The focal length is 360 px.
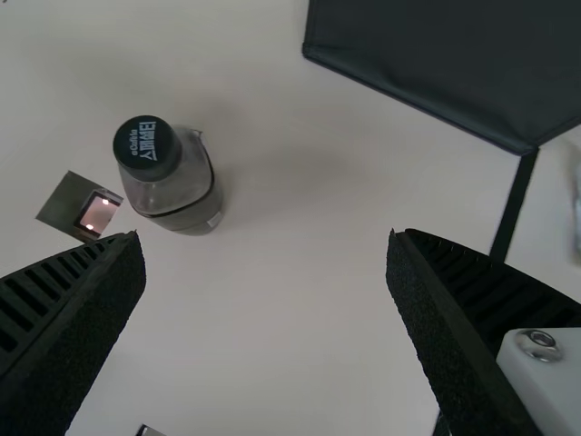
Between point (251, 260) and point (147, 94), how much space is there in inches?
8.72

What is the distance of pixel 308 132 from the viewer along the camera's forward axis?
401mm

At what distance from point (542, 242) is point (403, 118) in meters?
0.206

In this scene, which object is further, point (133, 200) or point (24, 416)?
point (133, 200)

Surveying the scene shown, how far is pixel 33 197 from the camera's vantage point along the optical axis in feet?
1.202

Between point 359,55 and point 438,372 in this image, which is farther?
point 359,55

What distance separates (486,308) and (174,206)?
0.218 m

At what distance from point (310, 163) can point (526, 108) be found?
0.734 feet

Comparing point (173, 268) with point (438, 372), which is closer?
point (438, 372)

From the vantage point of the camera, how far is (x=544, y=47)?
289 mm

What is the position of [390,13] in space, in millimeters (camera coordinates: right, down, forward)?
(91, -187, 324)

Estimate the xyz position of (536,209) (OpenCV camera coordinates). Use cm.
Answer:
(27.8, -1.0, 39.9)

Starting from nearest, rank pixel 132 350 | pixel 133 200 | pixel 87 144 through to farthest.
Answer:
pixel 133 200 < pixel 132 350 < pixel 87 144

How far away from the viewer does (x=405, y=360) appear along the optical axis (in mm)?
352

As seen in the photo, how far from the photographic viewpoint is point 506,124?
385 millimetres

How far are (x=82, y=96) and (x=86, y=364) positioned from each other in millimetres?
404

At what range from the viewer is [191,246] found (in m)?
0.364

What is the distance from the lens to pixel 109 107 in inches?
15.52

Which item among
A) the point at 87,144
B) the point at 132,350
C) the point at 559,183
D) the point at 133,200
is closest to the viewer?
the point at 133,200

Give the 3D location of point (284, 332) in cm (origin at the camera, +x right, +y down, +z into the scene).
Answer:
(-0.7, 11.3, 35.0)

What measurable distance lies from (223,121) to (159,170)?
0.195m

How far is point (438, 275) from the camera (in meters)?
0.089

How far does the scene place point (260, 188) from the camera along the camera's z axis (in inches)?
15.07
